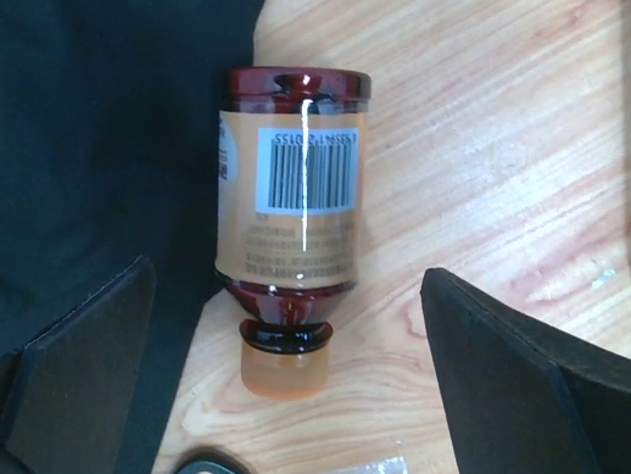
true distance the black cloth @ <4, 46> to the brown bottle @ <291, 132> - 9.0 centimeters
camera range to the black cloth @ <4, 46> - 15.3 centimeters
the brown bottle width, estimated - 4.0 centimeters
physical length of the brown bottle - 8.8 centimeters
